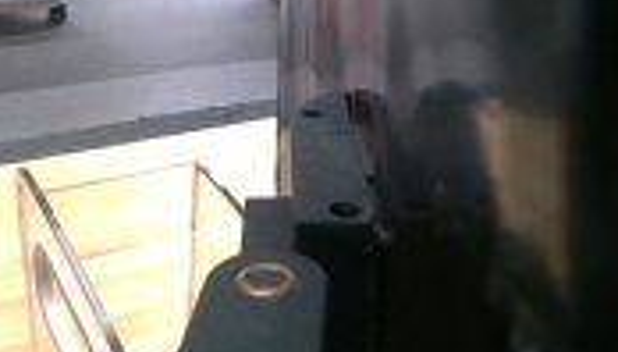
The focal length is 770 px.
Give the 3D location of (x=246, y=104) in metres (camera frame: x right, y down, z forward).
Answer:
(-0.145, -0.167, 1.790)

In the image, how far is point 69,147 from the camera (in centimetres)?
155.6

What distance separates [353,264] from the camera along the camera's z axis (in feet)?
0.293

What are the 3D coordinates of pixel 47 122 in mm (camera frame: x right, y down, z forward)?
(-554, -114, 1619)

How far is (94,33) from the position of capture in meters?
1.986

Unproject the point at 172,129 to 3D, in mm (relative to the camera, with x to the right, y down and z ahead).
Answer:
(-297, -102, 1663)

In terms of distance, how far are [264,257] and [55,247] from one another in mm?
208

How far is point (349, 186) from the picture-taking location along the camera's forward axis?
0.311 feet

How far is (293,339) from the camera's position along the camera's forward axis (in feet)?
0.223

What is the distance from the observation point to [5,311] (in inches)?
16.95

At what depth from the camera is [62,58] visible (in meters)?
1.857

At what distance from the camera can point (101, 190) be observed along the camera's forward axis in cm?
34.0

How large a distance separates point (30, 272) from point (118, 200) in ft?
0.159

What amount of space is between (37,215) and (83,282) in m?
0.052

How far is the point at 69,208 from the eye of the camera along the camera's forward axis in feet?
1.106
